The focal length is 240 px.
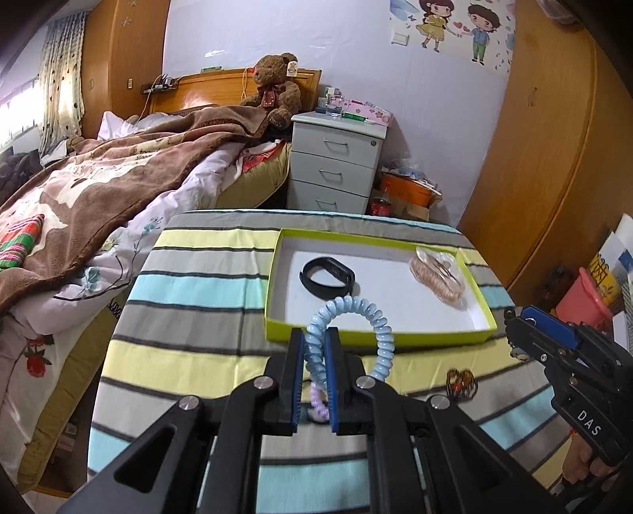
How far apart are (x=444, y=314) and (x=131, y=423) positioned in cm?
37.6

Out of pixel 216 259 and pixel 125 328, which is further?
pixel 216 259

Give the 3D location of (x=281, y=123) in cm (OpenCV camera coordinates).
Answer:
(-13.9, -67.2, 94.4)

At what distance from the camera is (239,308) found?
0.840ft

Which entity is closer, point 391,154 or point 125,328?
point 125,328

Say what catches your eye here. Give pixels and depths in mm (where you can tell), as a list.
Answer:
- bed (79, 206)
- light blue spiral bracelet (368, 312)
- striped table (190, 285): 269 mm
- lime-edged tray (273, 285)
- orange bin (408, 190): 1169 mm
- black wristband (328, 275): 309 mm

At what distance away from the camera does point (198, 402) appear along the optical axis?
0.07 m

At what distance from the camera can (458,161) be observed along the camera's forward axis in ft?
3.81

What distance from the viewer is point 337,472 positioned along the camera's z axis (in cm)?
14.7

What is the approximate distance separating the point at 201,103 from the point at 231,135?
1.02 m

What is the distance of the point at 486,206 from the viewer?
0.99m

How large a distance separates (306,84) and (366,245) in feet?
4.14

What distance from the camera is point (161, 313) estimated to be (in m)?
0.23

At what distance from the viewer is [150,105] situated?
1344 millimetres

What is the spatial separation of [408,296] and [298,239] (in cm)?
16.7

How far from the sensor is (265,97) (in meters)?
0.97

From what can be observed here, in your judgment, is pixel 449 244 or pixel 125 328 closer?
pixel 125 328

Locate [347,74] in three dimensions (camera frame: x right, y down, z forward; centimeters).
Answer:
(20.3, -114.1, 105.1)
